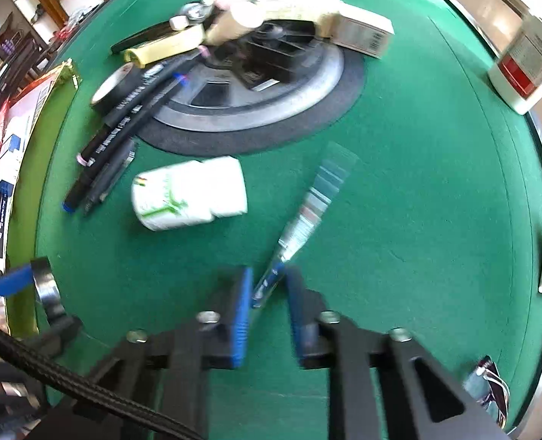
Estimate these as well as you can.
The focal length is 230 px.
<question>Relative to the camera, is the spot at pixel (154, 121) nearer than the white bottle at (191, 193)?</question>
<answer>Nope.</answer>
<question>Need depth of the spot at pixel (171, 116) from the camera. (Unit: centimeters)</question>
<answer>15.8 cm, roughly.</answer>
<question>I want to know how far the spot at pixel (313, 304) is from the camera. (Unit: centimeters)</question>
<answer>It's roughly 9.2 cm from the lens.</answer>
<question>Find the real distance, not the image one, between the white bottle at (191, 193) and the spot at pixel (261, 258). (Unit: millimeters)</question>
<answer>Roughly 54 mm in a straight line.</answer>
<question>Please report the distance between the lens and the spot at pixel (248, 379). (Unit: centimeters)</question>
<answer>It's roughly 11.7 cm from the lens.</answer>
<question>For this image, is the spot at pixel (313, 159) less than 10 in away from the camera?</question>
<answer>Yep.</answer>
